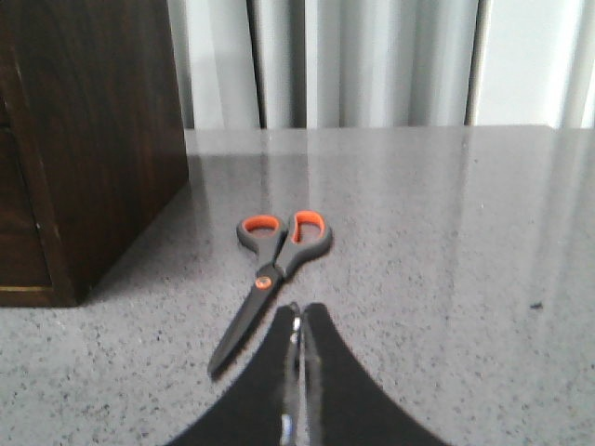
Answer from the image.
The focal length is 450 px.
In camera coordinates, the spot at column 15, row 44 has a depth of 23 cm.
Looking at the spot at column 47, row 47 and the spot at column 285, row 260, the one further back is the spot at column 285, row 260.
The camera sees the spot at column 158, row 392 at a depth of 23 cm.
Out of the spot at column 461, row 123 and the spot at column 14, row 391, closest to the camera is the spot at column 14, row 391.
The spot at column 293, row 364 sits 8 cm from the camera.
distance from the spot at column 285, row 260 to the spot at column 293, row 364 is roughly 24 cm
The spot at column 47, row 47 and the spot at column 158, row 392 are 20 cm apart.
